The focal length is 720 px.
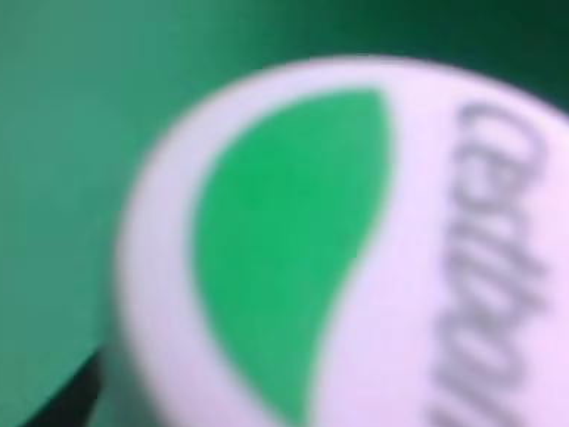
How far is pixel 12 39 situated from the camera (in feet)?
1.00

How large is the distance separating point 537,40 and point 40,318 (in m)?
0.24

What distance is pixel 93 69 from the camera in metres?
0.30

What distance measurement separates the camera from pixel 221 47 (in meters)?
0.31

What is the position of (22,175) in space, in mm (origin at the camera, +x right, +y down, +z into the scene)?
(-96, -14, 265)

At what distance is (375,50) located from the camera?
31.9 cm

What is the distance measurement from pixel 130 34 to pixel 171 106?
0.149ft

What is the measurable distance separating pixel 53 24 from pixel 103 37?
0.91 inches

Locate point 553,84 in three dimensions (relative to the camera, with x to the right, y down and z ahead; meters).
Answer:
(0.115, -0.055, 0.315)

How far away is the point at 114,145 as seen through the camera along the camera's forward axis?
0.28 metres

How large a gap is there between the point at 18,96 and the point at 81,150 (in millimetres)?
39

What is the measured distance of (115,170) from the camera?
27.1cm

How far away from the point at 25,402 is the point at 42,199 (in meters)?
0.08

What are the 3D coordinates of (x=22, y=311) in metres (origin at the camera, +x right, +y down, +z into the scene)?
(-0.085, 0.032, 0.235)

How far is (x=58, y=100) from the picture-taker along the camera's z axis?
0.29 meters

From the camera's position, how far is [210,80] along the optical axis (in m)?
0.30

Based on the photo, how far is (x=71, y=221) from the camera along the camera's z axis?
256mm
